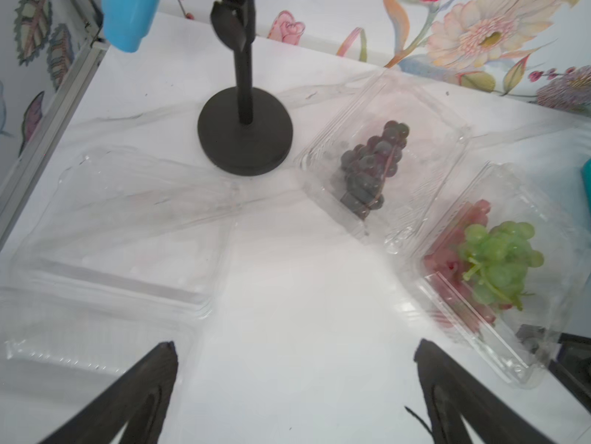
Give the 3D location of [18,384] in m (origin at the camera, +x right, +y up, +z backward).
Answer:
(-0.222, -0.122, -0.204)

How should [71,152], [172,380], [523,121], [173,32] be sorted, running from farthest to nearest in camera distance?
[523,121], [173,32], [71,152], [172,380]

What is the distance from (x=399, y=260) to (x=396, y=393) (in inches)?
4.74

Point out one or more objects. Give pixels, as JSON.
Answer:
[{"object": "containers", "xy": [427, 127]}]

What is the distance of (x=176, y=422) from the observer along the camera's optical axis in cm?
21.0

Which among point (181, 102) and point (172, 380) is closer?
point (172, 380)

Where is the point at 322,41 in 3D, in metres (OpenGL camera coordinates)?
(0.040, 0.247, -0.358)

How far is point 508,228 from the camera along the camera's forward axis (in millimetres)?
241

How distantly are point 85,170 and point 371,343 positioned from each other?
33.7 cm

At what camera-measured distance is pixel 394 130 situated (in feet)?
0.904

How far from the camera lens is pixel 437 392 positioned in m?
0.084

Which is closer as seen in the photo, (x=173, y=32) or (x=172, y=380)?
(x=172, y=380)

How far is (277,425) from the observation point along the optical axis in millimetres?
218

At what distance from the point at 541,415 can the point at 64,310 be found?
46.4cm

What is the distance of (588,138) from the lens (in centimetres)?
38.7

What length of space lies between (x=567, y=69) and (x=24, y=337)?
70.0 cm

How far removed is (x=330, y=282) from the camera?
0.261 m

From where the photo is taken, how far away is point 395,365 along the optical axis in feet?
0.804
